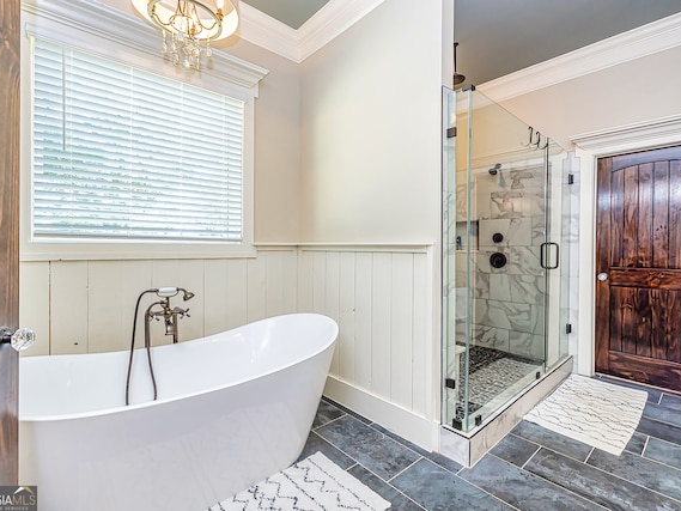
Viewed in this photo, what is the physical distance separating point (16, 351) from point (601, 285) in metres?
3.73

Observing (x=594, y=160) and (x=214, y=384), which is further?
(x=594, y=160)

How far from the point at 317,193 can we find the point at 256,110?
76 cm

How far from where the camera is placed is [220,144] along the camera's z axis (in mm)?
2420

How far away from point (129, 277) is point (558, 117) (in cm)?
367

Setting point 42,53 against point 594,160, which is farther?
point 594,160

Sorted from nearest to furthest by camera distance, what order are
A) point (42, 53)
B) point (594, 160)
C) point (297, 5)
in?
1. point (42, 53)
2. point (297, 5)
3. point (594, 160)

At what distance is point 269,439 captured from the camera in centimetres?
156

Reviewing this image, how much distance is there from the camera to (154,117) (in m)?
2.14

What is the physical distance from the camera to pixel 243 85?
8.12 ft

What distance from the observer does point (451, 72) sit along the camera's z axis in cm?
192

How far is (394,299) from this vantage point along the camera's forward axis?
6.78 feet

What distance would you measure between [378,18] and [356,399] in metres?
2.49

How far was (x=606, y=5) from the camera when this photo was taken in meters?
2.33

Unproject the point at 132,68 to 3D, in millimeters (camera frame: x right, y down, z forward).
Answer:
(-1246, -1119, 2054)

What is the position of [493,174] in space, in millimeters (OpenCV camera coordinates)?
(1233, -653, 2712)

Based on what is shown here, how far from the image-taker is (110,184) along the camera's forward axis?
1.99 metres

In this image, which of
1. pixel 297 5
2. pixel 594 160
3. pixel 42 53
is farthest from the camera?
pixel 594 160

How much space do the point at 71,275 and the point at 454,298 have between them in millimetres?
2122

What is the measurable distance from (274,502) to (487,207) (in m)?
2.41

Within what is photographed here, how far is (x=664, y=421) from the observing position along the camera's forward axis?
7.07 ft

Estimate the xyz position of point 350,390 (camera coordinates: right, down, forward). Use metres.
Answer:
(0.07, 0.93, 2.34)

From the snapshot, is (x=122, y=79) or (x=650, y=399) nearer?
(x=122, y=79)
